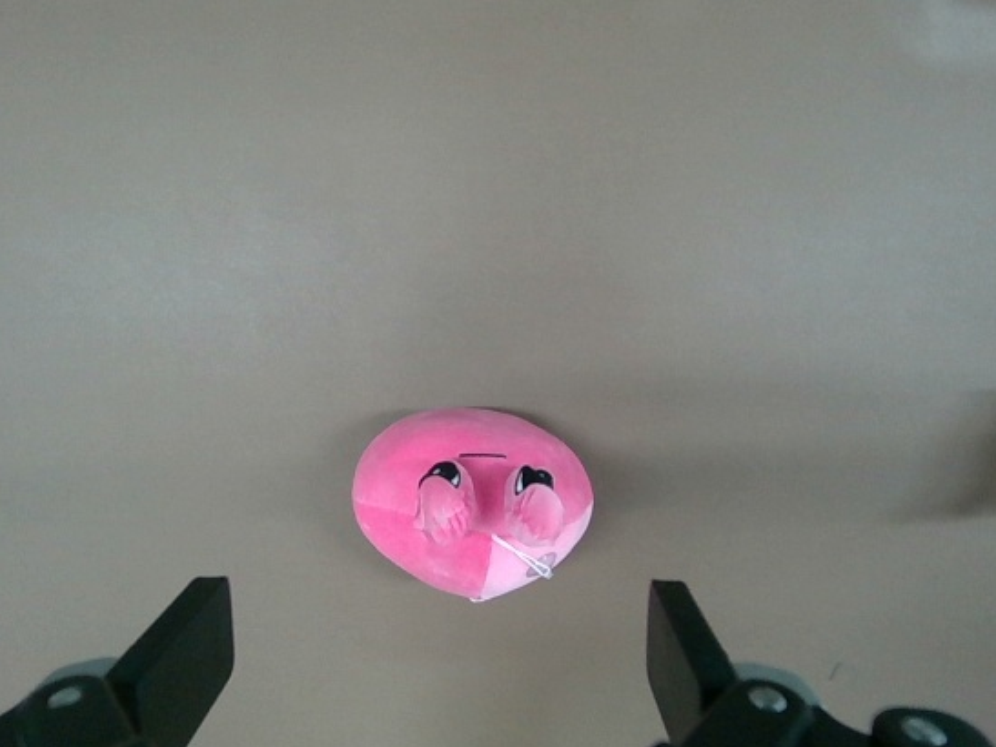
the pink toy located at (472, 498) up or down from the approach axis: down
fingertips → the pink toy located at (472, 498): 31.7 cm
